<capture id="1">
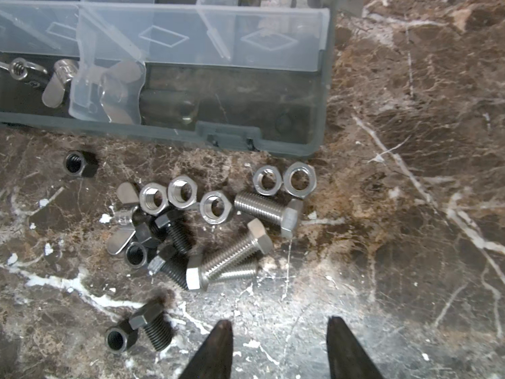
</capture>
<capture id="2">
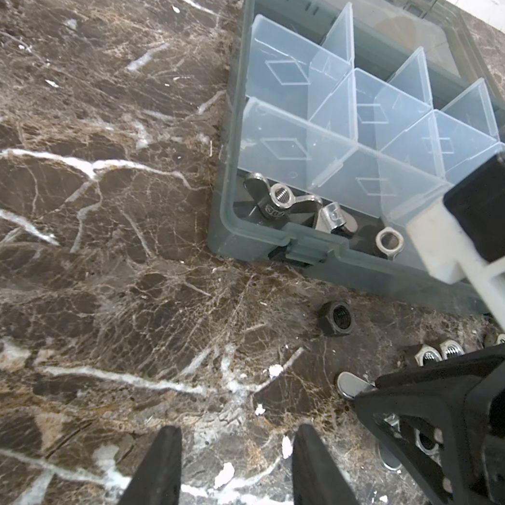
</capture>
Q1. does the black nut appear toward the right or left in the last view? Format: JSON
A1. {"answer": "right"}

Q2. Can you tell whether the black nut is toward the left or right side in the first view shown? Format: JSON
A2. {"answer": "left"}

